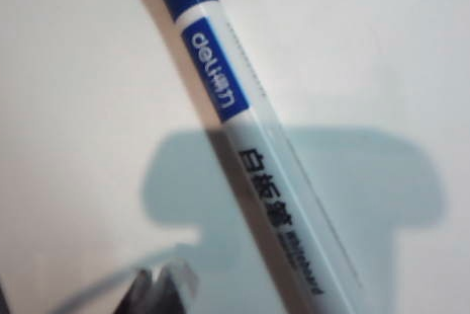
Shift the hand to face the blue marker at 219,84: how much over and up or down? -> Move 13 millimetres to the right and 19 millimetres up.
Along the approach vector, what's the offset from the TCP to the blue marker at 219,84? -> Estimated 46 millimetres.
